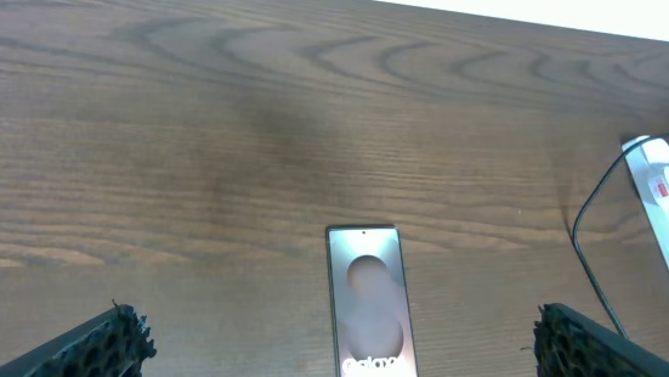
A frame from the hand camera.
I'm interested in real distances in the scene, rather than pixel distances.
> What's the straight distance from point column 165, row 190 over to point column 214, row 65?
About 0.155 m
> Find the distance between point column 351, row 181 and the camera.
About 0.432 m
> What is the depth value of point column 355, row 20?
About 0.517 m
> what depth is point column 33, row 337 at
About 0.309 m
